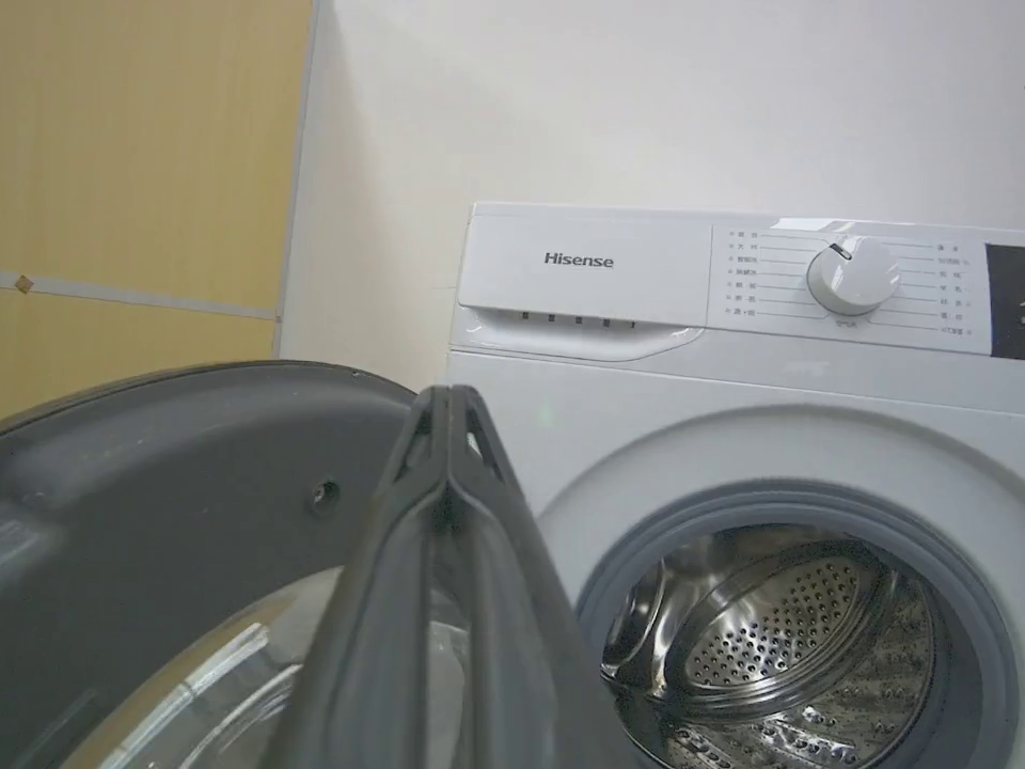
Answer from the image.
How far into the scene is the dial at (851, 276), counting from the camera? Measure in metres.
About 0.373 m.
Tell me how wide the dial at (851, 276) is. Measure in metres.
About 0.063 m.
